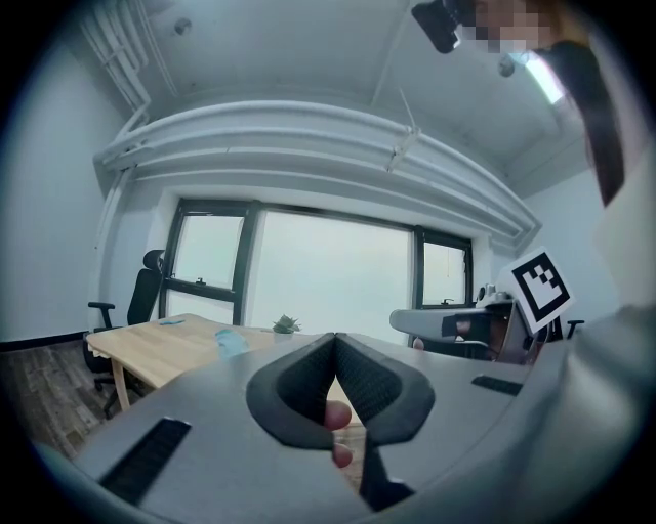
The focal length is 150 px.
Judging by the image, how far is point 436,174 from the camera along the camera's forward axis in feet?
3.249

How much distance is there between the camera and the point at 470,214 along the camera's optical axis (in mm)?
1373

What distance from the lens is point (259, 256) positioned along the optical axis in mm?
1339

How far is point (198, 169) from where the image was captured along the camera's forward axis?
101.6 centimetres

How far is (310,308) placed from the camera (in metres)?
1.331

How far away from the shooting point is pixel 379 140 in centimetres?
81.4

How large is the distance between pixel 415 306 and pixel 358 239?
2.874ft

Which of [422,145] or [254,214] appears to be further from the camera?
[254,214]

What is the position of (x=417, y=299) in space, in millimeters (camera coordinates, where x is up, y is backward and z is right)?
(-390, -1398, 857)

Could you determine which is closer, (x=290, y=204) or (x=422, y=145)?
(x=422, y=145)

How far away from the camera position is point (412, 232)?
1551mm

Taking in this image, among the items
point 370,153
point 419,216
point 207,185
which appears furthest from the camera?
point 419,216

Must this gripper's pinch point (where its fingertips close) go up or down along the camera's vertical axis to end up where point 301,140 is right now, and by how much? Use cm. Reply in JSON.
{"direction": "up", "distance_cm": 83.2}

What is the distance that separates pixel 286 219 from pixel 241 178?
53.7cm

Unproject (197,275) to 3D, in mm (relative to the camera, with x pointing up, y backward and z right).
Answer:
(-150, -1212, -1289)

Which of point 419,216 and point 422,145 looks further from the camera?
point 419,216

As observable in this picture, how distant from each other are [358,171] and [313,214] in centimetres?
55.9

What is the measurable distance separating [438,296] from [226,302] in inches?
84.05

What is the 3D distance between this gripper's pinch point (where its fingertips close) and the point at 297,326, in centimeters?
70.2

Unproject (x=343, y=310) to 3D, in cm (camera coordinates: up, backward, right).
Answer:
(-46.1, -136.9, 11.4)

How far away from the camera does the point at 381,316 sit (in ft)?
4.623

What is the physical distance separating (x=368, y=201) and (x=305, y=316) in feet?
3.687

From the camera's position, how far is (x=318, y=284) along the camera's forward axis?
1.373 metres

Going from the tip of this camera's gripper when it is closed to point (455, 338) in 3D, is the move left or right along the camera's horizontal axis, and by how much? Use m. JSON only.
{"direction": "right", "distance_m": 0.100}

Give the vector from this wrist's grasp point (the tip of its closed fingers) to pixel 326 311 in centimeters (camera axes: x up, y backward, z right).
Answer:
(-41.0, -123.7, -5.2)

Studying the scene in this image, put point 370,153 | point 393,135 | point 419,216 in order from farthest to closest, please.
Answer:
1. point 419,216
2. point 370,153
3. point 393,135

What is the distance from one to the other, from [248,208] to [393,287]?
1584mm
